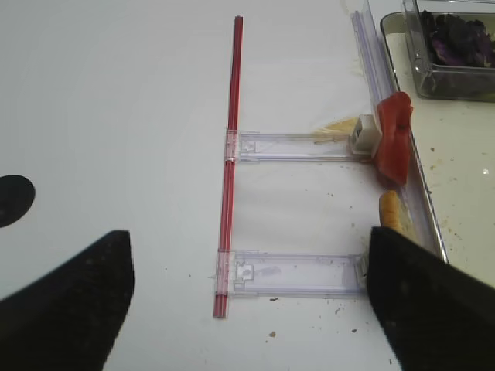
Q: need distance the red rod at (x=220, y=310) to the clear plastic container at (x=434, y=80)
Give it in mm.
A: approx. 336 mm
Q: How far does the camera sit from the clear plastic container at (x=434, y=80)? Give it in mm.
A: approx. 428 mm
